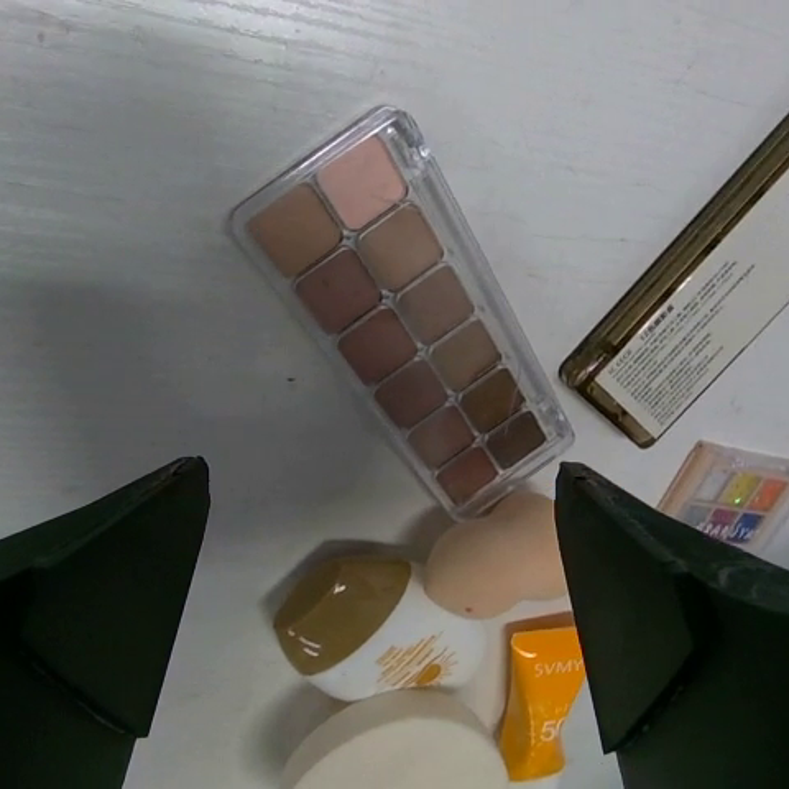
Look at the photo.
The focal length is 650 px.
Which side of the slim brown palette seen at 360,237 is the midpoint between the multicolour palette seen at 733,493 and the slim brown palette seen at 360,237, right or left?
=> right
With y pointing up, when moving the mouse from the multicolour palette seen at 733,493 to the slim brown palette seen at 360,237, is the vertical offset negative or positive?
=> positive
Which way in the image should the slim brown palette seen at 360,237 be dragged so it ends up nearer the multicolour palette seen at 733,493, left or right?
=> right
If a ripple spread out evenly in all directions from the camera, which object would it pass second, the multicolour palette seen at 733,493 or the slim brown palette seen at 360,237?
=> the multicolour palette
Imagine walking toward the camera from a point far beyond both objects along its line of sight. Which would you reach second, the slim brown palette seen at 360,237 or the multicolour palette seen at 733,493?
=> the slim brown palette
